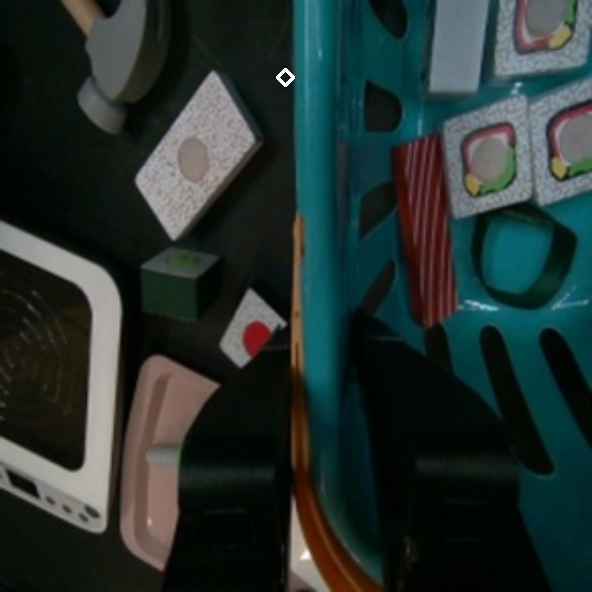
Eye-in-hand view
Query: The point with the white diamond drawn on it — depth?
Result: approximately 19.5 cm
